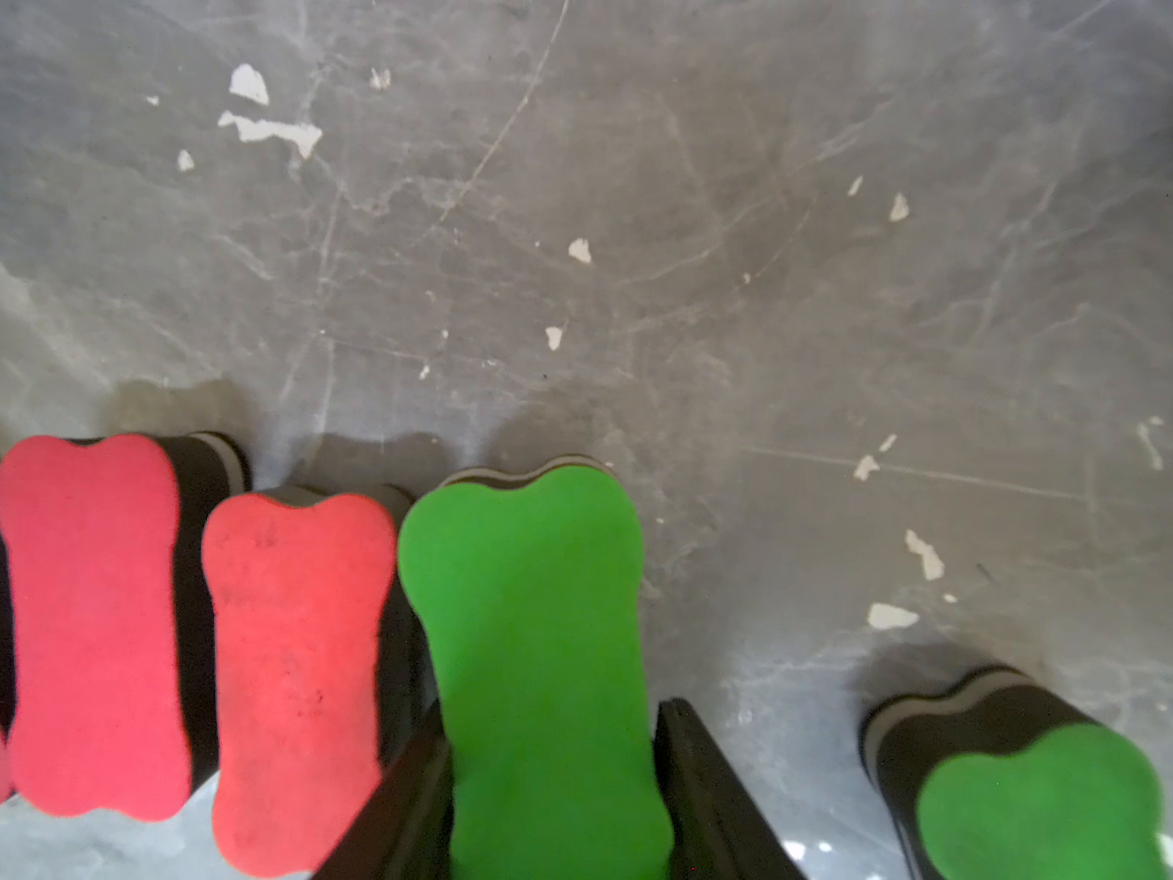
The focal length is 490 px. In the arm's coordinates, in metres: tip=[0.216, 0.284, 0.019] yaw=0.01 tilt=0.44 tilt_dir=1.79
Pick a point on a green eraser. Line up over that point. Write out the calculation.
Green eraser: at (539, 647)
Going straight down, the gripper lands at: (555, 725)
Offset right in the picture ≈ -0.001 m
Offset up in the picture ≈ 0.022 m
Picture right, in the arm's axes = (cos(yaw), sin(yaw)) = (cos(0.01), sin(0.01)) = (1.000, 0.010)
Picture up, in the arm's axes = (-sin(yaw), cos(yaw)) = (-0.010, 1.000)
Move = offset right · picture right + offset up · picture up = -0.001 · (1.000, 0.010) + 0.022 · (-0.010, 1.000) = (-0.001, 0.022) m
Target = tip + move = (0.216, 0.284) + (-0.001, 0.022) = (0.215, 0.306) m
Length of the move = √((-0.001)² + 0.022²) = 0.022 m
Already lined up (within 0.02 m)? 0.022 ≥ 0.02, so no
